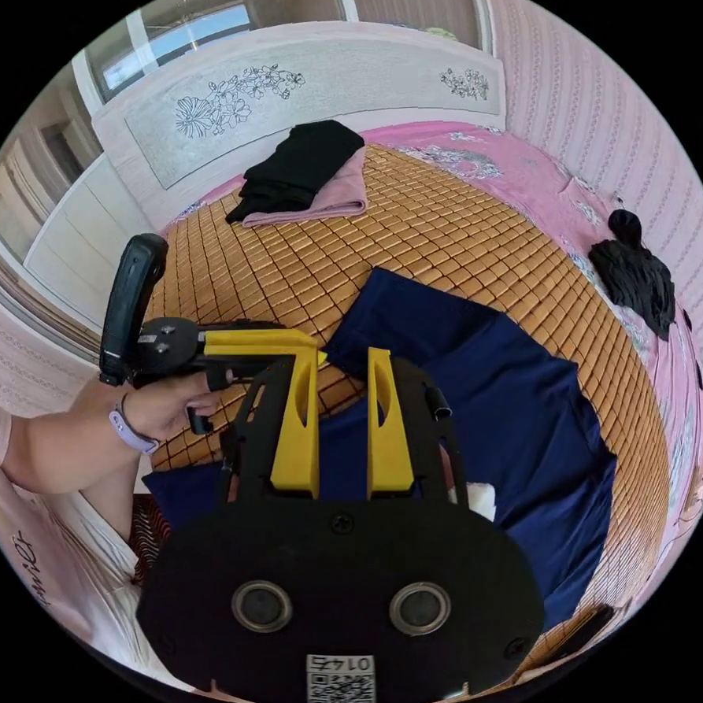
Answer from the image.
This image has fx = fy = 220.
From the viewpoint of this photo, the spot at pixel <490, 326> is 20.6 cm away.
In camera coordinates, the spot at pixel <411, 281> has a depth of 24.7 cm.
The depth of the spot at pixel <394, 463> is 6.4 cm.
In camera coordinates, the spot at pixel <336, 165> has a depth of 30.1 cm.
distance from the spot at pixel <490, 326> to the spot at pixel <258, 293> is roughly 27.1 cm
